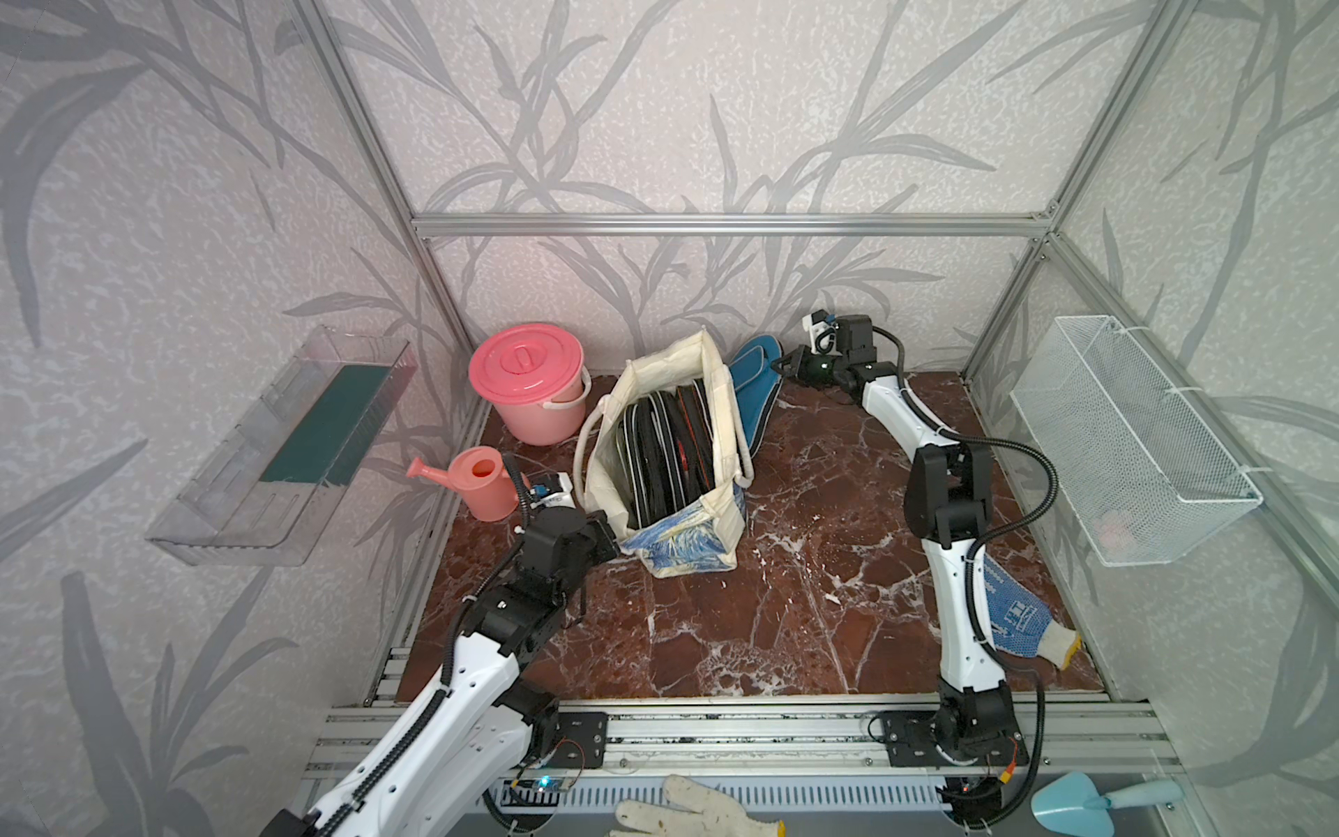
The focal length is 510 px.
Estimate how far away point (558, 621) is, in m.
0.589
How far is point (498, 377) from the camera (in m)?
0.971
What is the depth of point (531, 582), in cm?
59.0
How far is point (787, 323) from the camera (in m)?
1.171
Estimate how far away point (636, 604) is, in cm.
88.2
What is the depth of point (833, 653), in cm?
83.2
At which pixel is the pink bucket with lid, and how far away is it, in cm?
(537, 379), 97.4 cm
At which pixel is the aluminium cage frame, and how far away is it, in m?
(473, 386), 0.961 m
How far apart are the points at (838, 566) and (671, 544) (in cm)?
32.1
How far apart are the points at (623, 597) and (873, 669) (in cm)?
42.6
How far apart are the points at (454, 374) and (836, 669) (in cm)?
97.0
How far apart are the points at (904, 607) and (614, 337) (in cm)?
81.6
